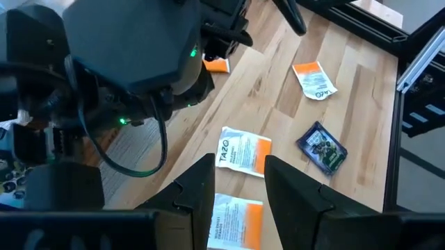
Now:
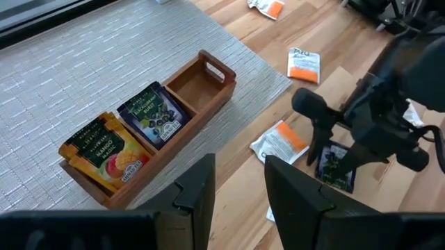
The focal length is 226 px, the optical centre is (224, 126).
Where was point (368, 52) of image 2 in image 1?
[274, 26]
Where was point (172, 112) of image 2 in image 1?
hidden
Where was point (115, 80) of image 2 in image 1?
out of view
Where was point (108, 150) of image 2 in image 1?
out of view
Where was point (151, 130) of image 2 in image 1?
[8, 196]
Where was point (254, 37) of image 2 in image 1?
hidden
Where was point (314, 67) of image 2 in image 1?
hidden
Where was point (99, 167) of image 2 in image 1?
out of view
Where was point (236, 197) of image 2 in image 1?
hidden
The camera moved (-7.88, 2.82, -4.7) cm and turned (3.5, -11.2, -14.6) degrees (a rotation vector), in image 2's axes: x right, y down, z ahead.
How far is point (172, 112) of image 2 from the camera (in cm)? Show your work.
Same point in image 1: hidden, so can't triangulate
Depth: about 31.0 cm
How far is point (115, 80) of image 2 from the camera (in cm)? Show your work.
Same point in image 1: out of view, so can't triangulate
Depth: about 37.5 cm
